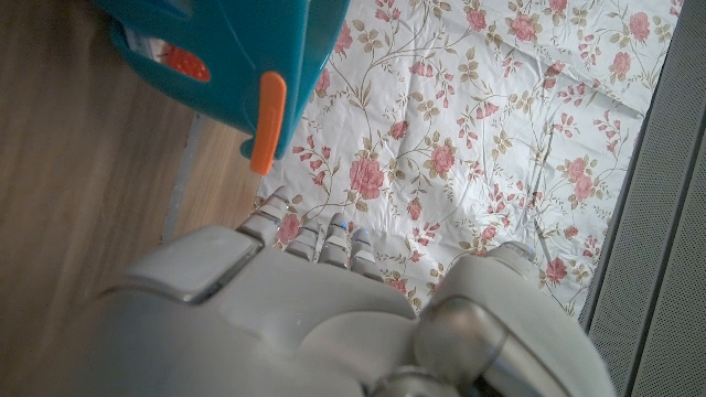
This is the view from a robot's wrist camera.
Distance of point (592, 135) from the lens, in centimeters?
61.5 cm
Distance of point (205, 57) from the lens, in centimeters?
10.8 cm
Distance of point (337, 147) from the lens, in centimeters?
52.2 cm
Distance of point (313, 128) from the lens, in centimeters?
51.0 cm
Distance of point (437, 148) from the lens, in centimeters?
55.7 cm
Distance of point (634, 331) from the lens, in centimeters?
105.2 cm
